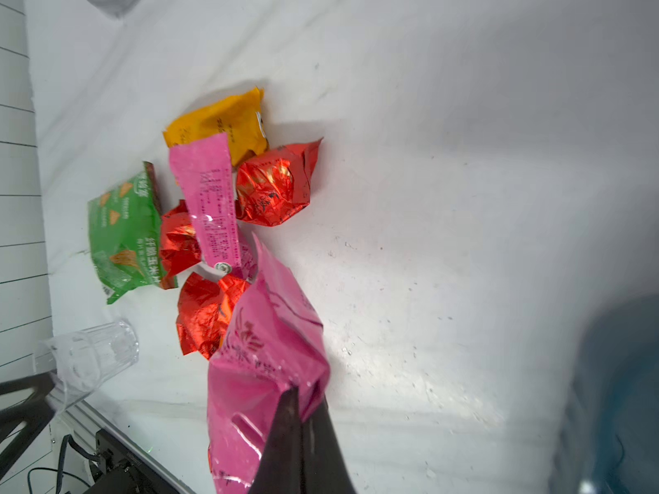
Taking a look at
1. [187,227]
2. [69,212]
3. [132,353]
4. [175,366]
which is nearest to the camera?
[187,227]

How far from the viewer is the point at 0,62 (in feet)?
1.219

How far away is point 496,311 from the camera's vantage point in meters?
0.182

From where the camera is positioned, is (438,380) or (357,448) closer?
(438,380)

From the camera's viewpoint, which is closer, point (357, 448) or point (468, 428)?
point (468, 428)

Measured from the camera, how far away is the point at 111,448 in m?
0.390

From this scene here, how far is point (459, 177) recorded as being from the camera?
7.09 inches

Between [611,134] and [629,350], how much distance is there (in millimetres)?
105

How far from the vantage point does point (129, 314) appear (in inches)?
13.60

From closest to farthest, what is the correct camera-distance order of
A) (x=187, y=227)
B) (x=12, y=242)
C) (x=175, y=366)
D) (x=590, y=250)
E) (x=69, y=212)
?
(x=590, y=250) < (x=187, y=227) < (x=175, y=366) < (x=69, y=212) < (x=12, y=242)

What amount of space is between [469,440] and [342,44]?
269 millimetres

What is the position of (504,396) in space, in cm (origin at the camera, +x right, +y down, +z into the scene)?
(10.9, 8.8, 18.6)

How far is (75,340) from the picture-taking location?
307mm

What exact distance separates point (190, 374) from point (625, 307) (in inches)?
14.43

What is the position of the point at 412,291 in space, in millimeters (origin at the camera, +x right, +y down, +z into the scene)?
(56, 29, 200)

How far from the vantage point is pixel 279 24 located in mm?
212

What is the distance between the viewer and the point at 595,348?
0.166m

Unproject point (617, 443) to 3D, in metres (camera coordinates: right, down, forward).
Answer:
(0.156, 0.101, 0.167)

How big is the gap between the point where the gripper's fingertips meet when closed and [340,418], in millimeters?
166

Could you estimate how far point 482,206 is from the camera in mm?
177

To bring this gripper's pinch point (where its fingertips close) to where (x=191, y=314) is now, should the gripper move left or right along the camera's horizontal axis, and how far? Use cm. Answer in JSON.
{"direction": "left", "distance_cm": 12.6}

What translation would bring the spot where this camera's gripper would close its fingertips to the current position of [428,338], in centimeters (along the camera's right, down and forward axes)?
(7.6, 0.9, 10.5)

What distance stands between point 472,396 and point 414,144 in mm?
160

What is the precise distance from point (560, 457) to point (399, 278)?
13.3 cm

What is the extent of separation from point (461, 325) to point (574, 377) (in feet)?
0.197

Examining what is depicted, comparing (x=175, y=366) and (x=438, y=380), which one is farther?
(x=175, y=366)

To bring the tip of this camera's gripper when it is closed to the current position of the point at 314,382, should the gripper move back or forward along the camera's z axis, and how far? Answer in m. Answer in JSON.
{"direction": "back", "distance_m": 0.018}
